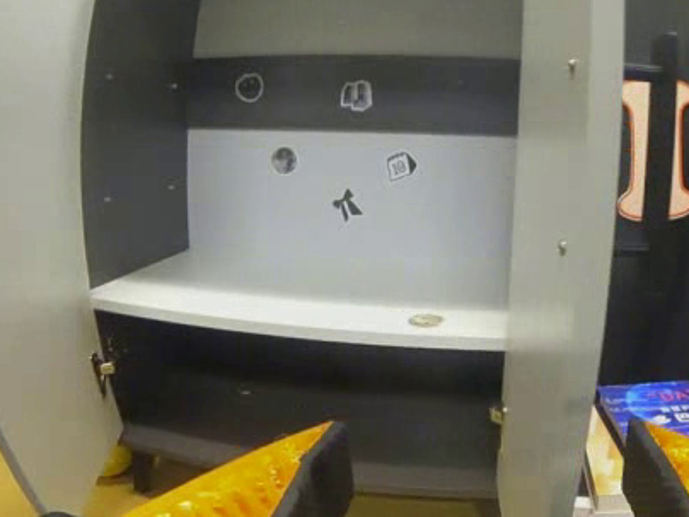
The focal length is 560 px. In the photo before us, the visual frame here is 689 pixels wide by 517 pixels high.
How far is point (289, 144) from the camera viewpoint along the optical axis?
797 mm

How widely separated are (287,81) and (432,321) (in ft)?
1.508

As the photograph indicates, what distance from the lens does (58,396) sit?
0.537 meters

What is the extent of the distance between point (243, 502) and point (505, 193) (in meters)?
0.694

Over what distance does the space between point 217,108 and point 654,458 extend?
0.809 metres

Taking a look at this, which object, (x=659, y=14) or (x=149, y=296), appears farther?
(x=659, y=14)

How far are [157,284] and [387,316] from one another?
302mm

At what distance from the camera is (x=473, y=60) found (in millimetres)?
705

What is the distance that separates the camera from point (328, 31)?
2.432 feet

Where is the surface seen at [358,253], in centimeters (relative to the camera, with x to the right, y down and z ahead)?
(2.1, -0.8, 81.3)

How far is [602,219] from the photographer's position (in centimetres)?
21.0

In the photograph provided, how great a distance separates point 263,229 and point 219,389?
0.916 ft

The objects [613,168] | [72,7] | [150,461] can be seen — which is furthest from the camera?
[150,461]

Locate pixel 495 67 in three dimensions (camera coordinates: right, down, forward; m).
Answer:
(0.202, -0.303, 0.700)

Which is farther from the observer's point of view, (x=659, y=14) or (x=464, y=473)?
(x=659, y=14)

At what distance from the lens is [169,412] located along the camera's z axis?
701 millimetres

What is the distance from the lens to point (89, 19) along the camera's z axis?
0.527 metres

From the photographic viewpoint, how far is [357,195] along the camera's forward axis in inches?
31.20

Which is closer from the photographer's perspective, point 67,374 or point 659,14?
point 67,374

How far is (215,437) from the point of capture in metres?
0.651

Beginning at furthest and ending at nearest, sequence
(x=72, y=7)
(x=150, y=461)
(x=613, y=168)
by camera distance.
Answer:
1. (x=150, y=461)
2. (x=72, y=7)
3. (x=613, y=168)

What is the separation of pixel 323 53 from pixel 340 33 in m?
0.042

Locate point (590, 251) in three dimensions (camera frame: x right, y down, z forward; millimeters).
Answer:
(103, -2, 215)
